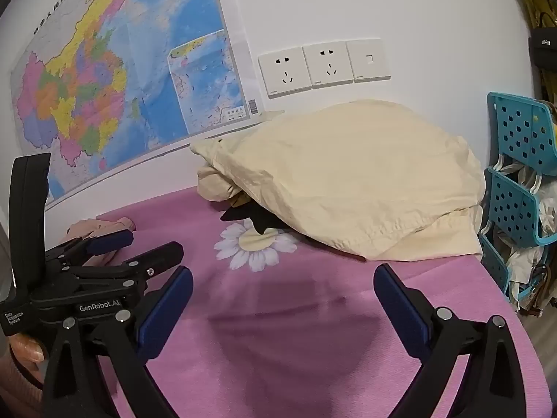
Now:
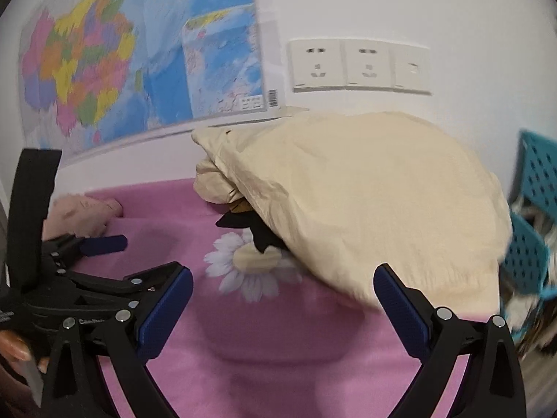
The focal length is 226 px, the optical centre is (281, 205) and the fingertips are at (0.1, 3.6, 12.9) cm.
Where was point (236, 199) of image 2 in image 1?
[234, 194]
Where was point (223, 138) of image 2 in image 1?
[217, 145]
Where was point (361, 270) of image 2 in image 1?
[342, 227]
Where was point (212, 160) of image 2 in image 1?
[210, 164]
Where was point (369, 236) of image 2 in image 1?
[346, 201]
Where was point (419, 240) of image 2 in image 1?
[388, 198]
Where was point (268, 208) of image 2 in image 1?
[260, 191]
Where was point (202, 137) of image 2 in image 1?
[199, 147]
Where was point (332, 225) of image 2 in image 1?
[311, 196]
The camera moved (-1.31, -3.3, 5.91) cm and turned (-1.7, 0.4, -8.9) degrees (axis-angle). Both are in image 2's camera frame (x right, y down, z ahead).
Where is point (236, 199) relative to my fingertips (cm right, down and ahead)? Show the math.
Match in image 1: (234, 194)
Lens distortion: small
Corrected for the turn = (234, 194) rotated by (1.7, -0.4, 8.9) degrees = (235, 180)
Disparity in y = 180 - 199 = -19 px
Pixels from centre = 180 - 205 = -25 px
Depth = (focal length * move down - pixels from centre * move ahead) / disparity = (226 * (-3.3) - (-25) * 5.91) / (-19) = (-745.8 - (-147.75)) / (-19) = -598.05 / (-19) = 31.5 cm
Right of the camera: about -6.5 cm
Down from the camera: about -0.8 cm
Offset = (right, down, depth) - fingertips = (-6.5, -0.8, 31.5) - (0.1, 3.6, 12.9) = (-6.6, -4.4, 18.6) cm
Would closing now pinch that exact spot? no
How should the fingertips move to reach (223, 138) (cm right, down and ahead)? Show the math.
Match in image 1: (217, 145)
Lens distortion: small
Corrected for the turn = (217, 145) rotated by (1.7, -0.4, 8.9) degrees = (225, 128)
Disparity in y = 128 - 138 = -10 px
Pixels from centre = 128 - 205 = -77 px
Depth = (focal length * move down - pixels from centre * move ahead) / disparity = (226 * (-3.3) - (-77) * 5.91) / (-10) = (-745.8 - (-455.07)) / (-10) = -290.73 / (-10) = 29.1 cm
Right of the camera: about -7.9 cm
Down from the camera: about -9.0 cm
Offset = (right, down, depth) - fingertips = (-7.9, -9.0, 29.1) - (0.1, 3.6, 12.9) = (-8.0, -12.6, 16.2) cm
Would closing now pinch that exact spot? no
